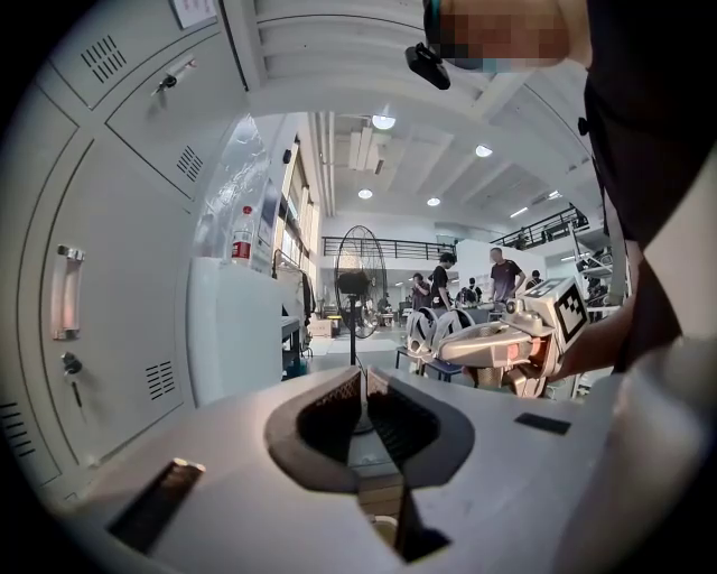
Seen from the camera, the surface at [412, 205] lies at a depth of 6.1 m.
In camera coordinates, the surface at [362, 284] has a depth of 1.2 m.
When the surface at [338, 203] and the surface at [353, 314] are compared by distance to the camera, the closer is the surface at [353, 314].
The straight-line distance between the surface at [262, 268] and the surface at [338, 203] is 5.4 m.
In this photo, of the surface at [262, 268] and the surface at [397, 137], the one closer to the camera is the surface at [262, 268].
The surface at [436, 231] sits 6.3 m from the camera.
